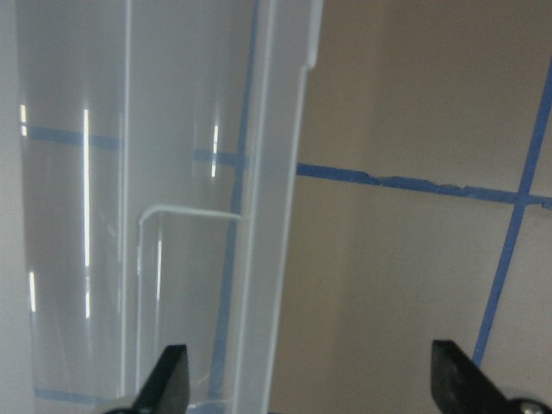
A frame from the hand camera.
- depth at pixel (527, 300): 36 centimetres.
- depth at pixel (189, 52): 30 centimetres.
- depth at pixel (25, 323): 35 centimetres.
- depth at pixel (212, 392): 37 centimetres.
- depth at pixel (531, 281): 35 centimetres.
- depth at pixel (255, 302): 35 centimetres.
